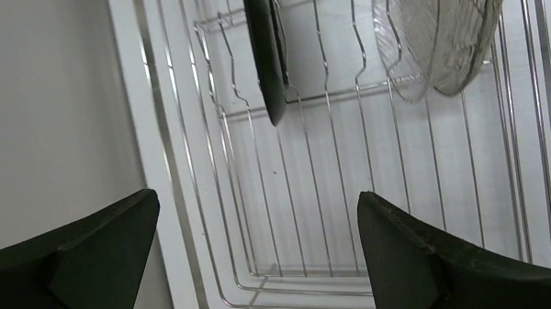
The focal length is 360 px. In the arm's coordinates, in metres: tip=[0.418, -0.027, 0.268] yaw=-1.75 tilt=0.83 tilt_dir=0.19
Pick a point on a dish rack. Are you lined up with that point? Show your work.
Dish rack: at (266, 193)
Spot straight below the gripper: (353, 146)
Gap right in the image: about -0.102 m
Gap up in the image: about -0.061 m
Image right, in the arm's axes = (cos(yaw), sin(yaw)) = (cos(-1.75), sin(-1.75)) = (-0.178, -0.984)
Image up, in the arm's axes = (-sin(yaw), cos(yaw)) = (0.984, -0.178)
Move = gap right * image right + gap up * image up = -0.102 * (-0.178, -0.984) + (-0.061) * (0.984, -0.178) = (-0.042, 0.111) m
Goal = tip + move = (0.418, -0.027) + (-0.042, 0.111) = (0.376, 0.084) m
Distance to move = sqrt((-0.042)^2 + 0.111^2) = 0.119 m
Lined up (within 0.02 m)? 0.119 >= 0.02, so no
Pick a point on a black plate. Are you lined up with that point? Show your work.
Black plate: at (266, 44)
Spot straight below the gripper: (353, 146)
Gap right in the image: about -0.046 m
Gap up in the image: about 0.086 m
Image right, in the arm's axes = (cos(yaw), sin(yaw)) = (cos(-1.75), sin(-1.75)) = (-0.178, -0.984)
Image up, in the arm's axes = (-sin(yaw), cos(yaw)) = (0.984, -0.178)
Move = gap right * image right + gap up * image up = -0.046 * (-0.178, -0.984) + 0.086 * (0.984, -0.178) = (0.093, 0.030) m
Goal = tip + move = (0.418, -0.027) + (0.093, 0.030) = (0.511, 0.003) m
Distance to move = sqrt(0.093^2 + 0.030^2) = 0.098 m
Lined up (within 0.02 m)? 0.098 >= 0.02, so no
